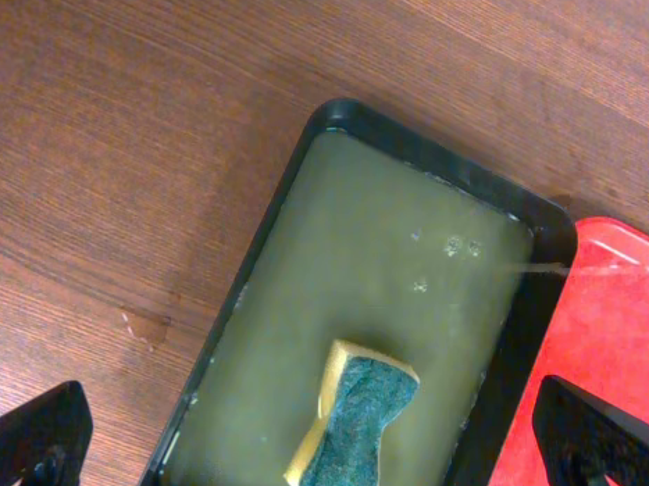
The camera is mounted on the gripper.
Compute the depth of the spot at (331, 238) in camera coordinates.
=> 11.8 in
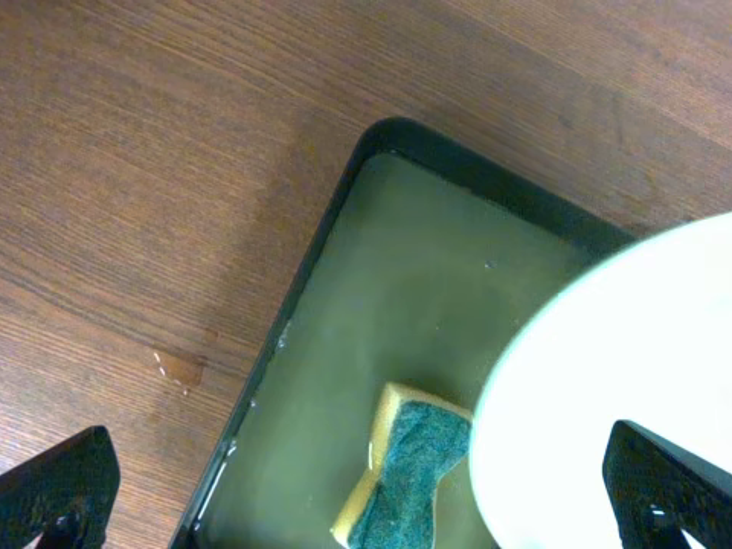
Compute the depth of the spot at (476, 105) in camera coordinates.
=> 12.6 in
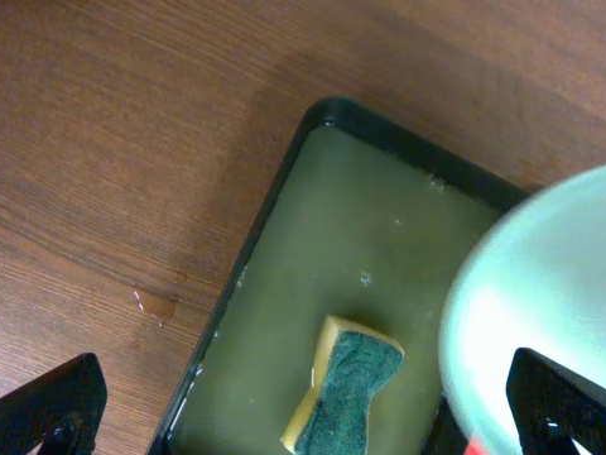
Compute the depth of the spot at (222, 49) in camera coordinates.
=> 11.8 in
